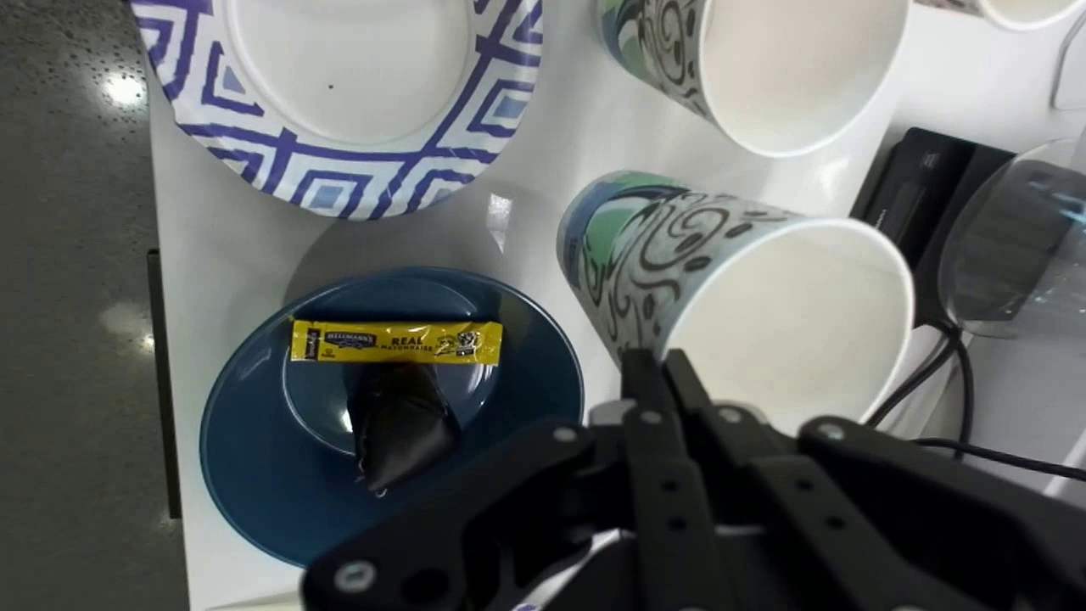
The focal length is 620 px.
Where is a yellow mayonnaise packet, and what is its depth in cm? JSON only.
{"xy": [337, 342], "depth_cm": 32.0}
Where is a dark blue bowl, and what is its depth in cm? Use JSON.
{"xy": [292, 497], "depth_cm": 31.9}
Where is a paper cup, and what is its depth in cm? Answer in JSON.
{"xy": [744, 283], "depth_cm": 21.2}
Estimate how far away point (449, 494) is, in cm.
10.2
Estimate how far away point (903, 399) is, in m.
0.486
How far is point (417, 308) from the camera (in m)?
0.332
